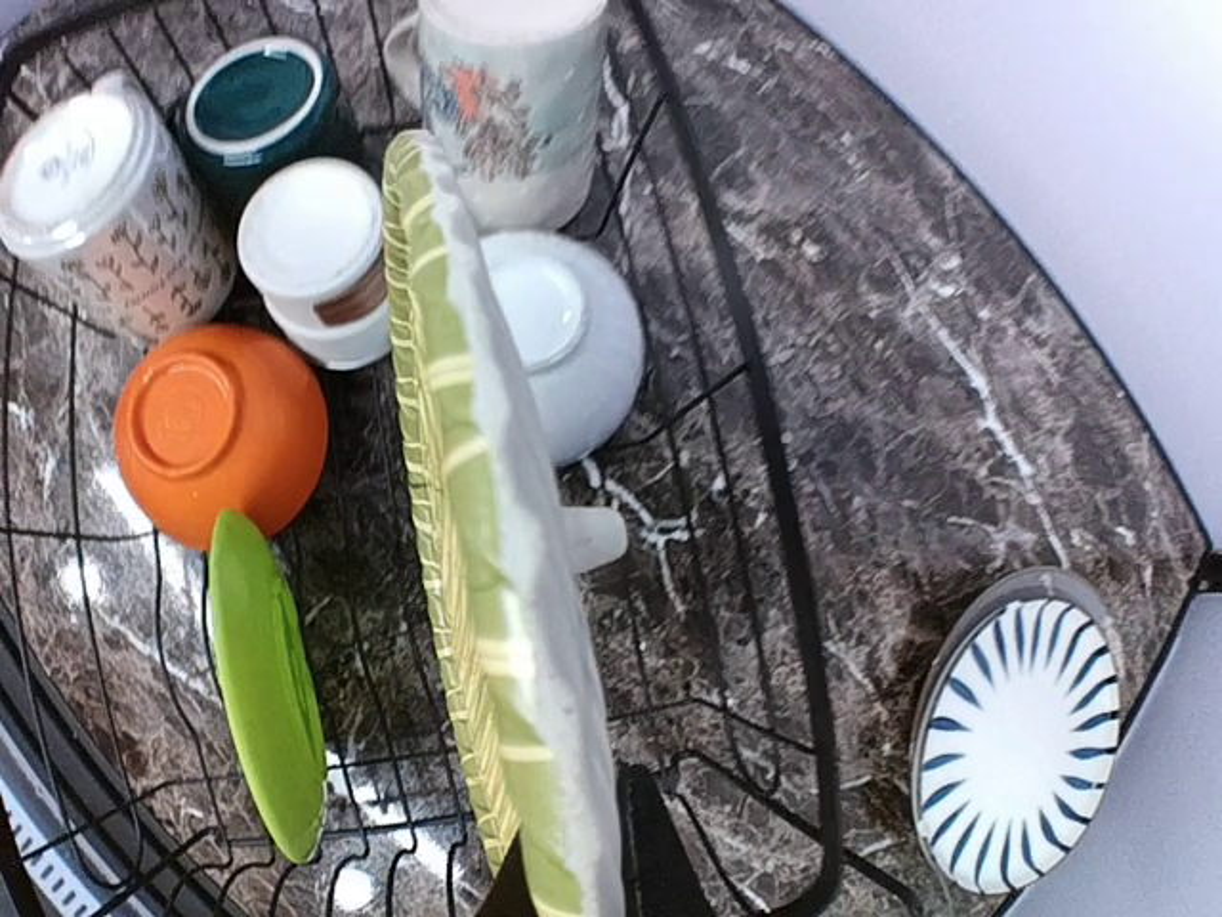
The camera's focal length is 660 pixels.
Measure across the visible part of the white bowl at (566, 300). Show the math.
True span: about 9.8 cm
Edges: (543, 234), (612, 436)
Span in the image = sqrt((612 - 543)^2 + (436 - 234)^2) = 213 px
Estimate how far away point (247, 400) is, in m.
0.256
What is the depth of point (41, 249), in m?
0.188
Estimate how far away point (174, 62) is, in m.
0.350
